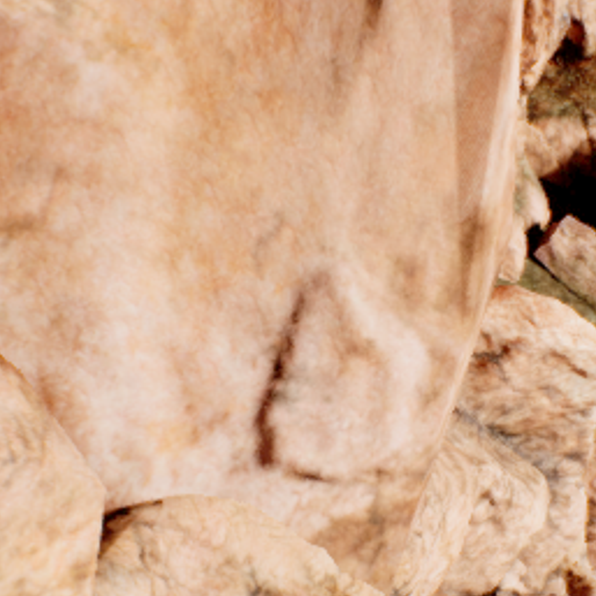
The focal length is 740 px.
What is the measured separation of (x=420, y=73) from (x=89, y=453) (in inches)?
107

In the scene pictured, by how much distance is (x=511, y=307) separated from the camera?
33.9 feet

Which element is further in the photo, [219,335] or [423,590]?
[423,590]

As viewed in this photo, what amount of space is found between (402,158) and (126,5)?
5.32 ft

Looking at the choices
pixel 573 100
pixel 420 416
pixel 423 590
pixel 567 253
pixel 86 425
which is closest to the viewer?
pixel 86 425

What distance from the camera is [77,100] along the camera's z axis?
4034 millimetres

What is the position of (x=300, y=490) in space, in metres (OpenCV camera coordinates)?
(0.03, 1.15, 4.33)

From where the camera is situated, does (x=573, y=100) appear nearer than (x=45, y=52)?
No

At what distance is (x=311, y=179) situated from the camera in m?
4.17

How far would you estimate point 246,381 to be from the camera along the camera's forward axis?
4.16 m

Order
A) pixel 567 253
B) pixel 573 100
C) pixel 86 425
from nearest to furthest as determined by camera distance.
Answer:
pixel 86 425
pixel 567 253
pixel 573 100

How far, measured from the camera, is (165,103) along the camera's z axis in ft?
13.2

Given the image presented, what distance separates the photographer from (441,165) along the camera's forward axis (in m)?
4.20

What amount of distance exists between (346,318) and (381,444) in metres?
0.81

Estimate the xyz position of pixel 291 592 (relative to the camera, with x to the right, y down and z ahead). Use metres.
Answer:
(-0.03, 1.73, 4.24)

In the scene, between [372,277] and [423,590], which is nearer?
[372,277]

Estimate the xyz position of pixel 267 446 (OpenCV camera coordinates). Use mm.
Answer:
(-155, 857, 4216)

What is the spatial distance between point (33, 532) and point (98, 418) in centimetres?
142

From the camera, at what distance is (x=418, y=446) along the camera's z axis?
445 cm

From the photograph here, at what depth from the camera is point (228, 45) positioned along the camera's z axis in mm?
4075

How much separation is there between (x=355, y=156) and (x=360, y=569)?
2530 mm

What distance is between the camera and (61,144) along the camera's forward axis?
4020 mm

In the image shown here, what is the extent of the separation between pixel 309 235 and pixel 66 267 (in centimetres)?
128
